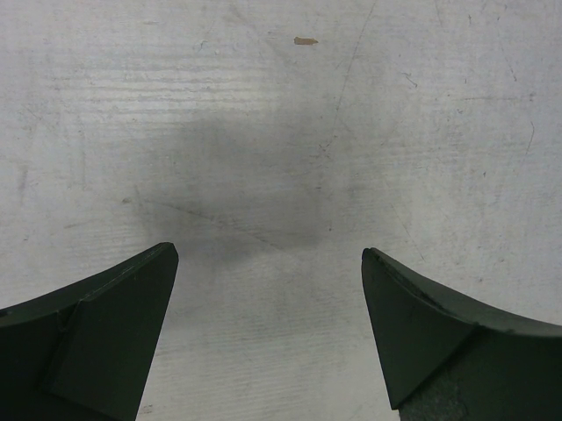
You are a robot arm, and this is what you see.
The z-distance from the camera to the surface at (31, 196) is 16.9 centimeters.
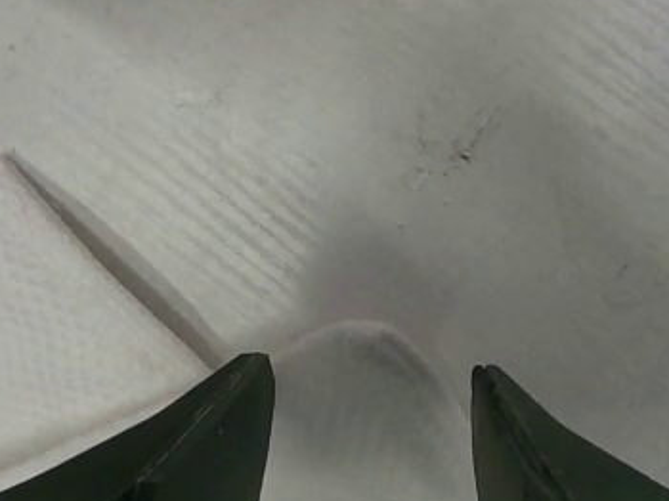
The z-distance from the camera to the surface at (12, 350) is 18.8 centimeters.
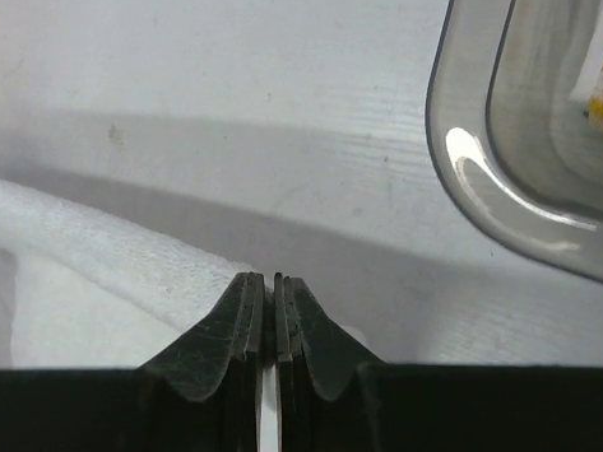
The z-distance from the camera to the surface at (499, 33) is 21.8 centimeters.
